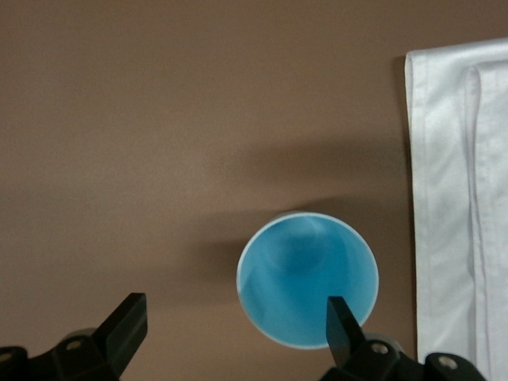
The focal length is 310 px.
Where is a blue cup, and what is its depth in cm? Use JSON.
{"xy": [305, 258], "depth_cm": 24.6}
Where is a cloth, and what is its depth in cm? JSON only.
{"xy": [456, 83], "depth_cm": 22.9}
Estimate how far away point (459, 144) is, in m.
0.234
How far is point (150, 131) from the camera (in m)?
0.245
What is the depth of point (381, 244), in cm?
24.5
